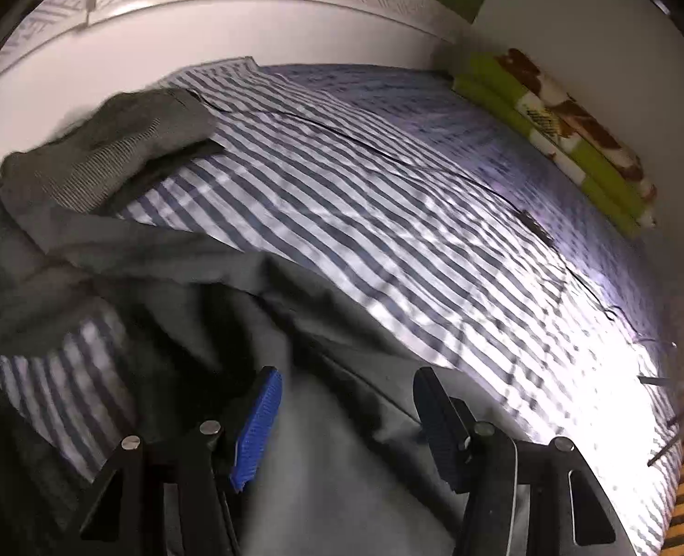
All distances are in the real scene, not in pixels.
- how far pixel (318,429) from pixel (485,140)
No need to be exact.
- 66 cm
- Can you tell me whether pixel (485,140) or pixel (338,523) is closer to the camera?
- pixel (338,523)
- Does pixel (266,125) lie beyond 20 cm of the camera? True or false?
- true
- Which one is deeper in the image, pixel (504,351) or pixel (415,510)?
- pixel (504,351)
- Estimate how far pixel (504,351) lies from pixel (338,523) in the physical scene. No need to be exact.
- 18 cm
- What distance is there between pixel (415,510) and pixel (346,427)? No need to be exact.
- 6 cm
- camera to pixel (346,427) distance pls
No need to be exact.
- 13 cm
- Looking at this photo, what's the depth of pixel (318,429)? No need to be exact.
- 12 cm
